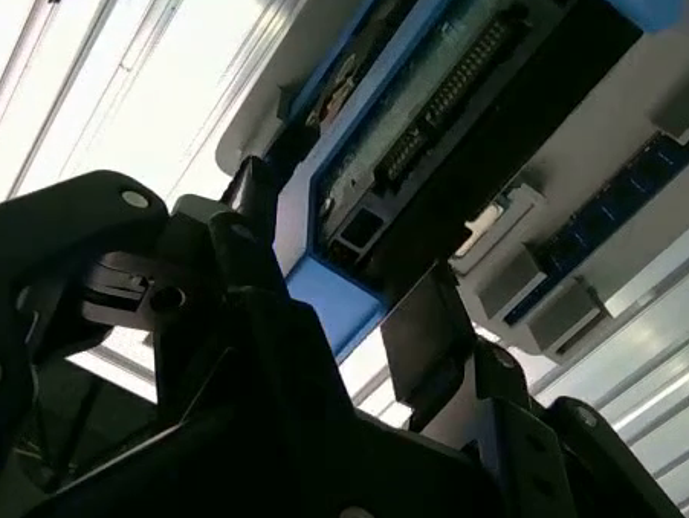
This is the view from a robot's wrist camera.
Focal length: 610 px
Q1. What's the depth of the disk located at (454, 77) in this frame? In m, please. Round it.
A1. approximately 0.11 m

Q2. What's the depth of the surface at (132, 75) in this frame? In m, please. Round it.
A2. approximately 0.26 m

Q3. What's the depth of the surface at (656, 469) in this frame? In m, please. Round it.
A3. approximately 0.40 m

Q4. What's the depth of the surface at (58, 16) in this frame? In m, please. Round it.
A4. approximately 0.24 m

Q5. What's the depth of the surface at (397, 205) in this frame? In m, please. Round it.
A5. approximately 0.12 m

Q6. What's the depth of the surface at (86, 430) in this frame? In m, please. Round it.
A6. approximately 1.27 m

